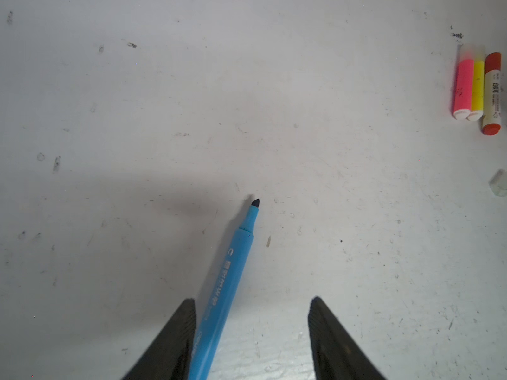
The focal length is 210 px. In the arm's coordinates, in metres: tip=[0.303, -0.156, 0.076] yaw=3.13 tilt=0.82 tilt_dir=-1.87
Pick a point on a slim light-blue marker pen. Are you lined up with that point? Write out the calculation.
Slim light-blue marker pen: pixel (228, 279)
Going straight down, the gripper lands at: (229, 290)
Error right in the picture ≈ 0.000 m
Error up in the picture ≈ 0.007 m
Picture right, in the arm's axes = (cos(yaw), sin(yaw)) = (cos(3.13), sin(3.13)) = (-1.000, 0.012)
Picture up, in the arm's axes = (-sin(yaw), cos(yaw)) = (-0.012, -1.000)
Move = error right × picture right + error up × picture up = 0.000 × (-1.000, 0.012) + 0.007 × (-0.012, -1.000) = (0.000, -0.007) m
Goal = tip + move = (0.303, -0.156) + (0.000, -0.007) = (0.303, -0.163) m
Length of the move = √(0.000² + (-0.007)²) = 0.007 m
Lined up (within 0.02 m)? 0.007 < 0.02, so yes
